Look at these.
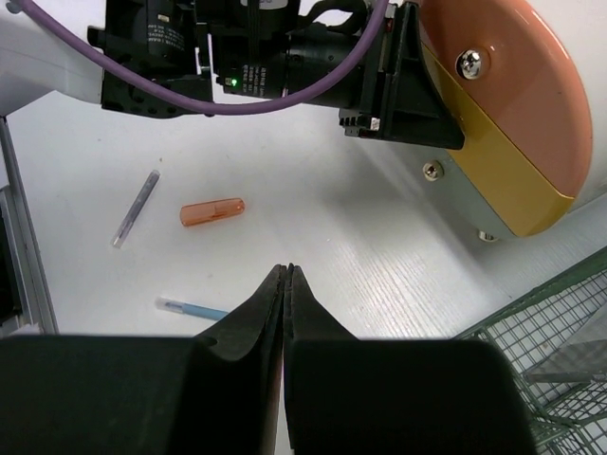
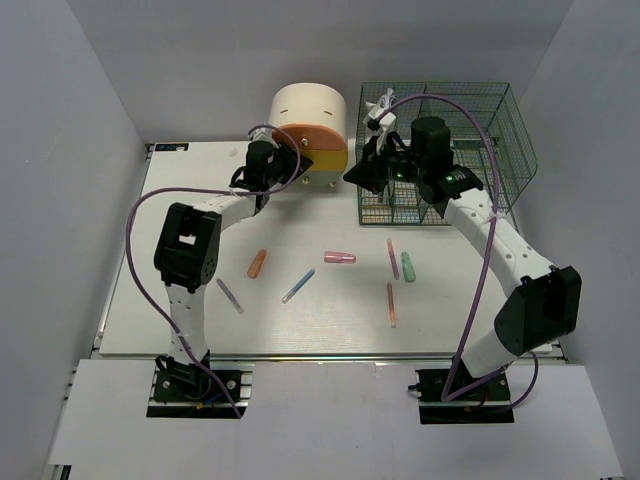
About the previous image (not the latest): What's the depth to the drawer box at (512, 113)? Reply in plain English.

Relative to the camera, the drawer box at (512, 113) sits at a depth of 256 mm.

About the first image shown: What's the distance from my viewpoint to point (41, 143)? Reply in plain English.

Looking through the camera, point (41, 143) is about 593 mm away.

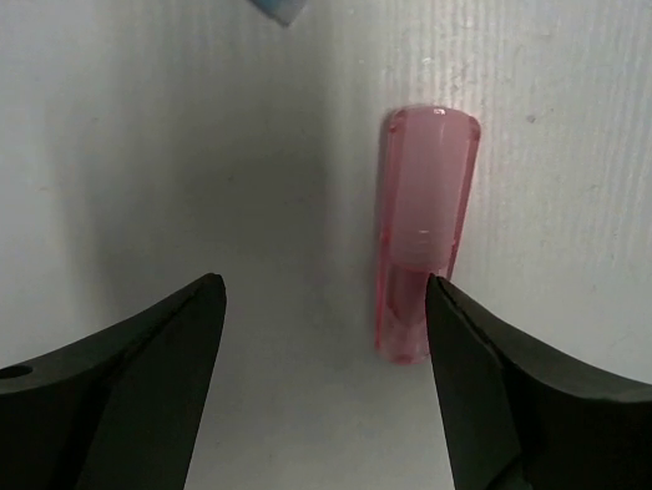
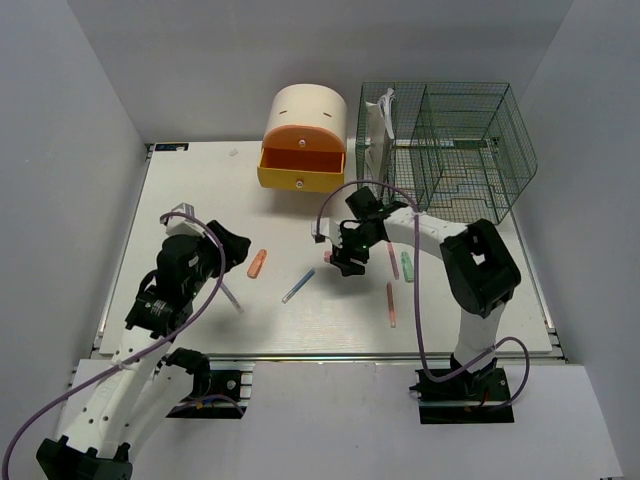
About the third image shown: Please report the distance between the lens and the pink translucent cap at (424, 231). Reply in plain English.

The camera's distance to the pink translucent cap at (424, 231) comes out to 150 mm.

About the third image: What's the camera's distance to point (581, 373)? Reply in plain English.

As far as I can tell, point (581, 373) is 76 mm from the camera.

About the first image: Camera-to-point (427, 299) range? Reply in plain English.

The photo places point (427, 299) at a depth of 411 mm.

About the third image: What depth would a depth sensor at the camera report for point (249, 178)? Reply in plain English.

Point (249, 178) is at a depth of 157 mm.

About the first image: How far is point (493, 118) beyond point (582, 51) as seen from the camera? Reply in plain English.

The additional distance from the camera to point (493, 118), beyond point (582, 51), is 66 mm.

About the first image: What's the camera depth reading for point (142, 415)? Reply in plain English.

Relative to the camera, point (142, 415) sits at a depth of 30 mm.

